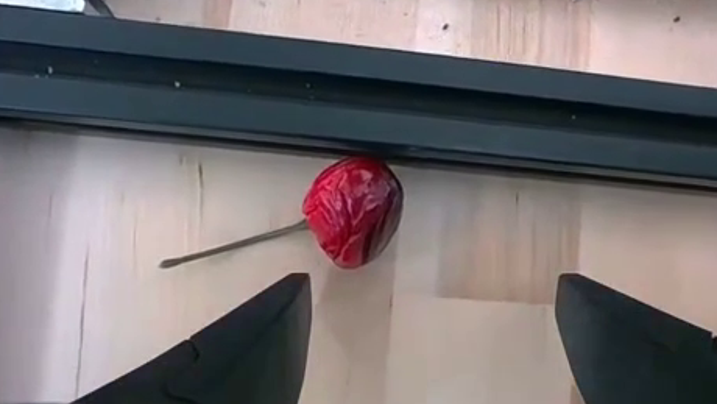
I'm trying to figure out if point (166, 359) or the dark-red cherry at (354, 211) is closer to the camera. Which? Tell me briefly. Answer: Point (166, 359) is closest.
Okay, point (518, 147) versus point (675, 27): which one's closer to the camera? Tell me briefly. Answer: The closer one is point (518, 147).
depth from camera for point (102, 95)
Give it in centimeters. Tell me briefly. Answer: Its depth is about 10.1 centimeters.
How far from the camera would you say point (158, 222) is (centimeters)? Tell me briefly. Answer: I'd say 11.8 centimeters.
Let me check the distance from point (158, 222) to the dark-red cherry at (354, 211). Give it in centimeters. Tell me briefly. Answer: Looks like 4.6 centimeters.
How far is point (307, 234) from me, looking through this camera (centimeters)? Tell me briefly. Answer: Estimated at 11.8 centimeters.
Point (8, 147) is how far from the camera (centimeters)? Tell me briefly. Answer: Close to 11.9 centimeters.
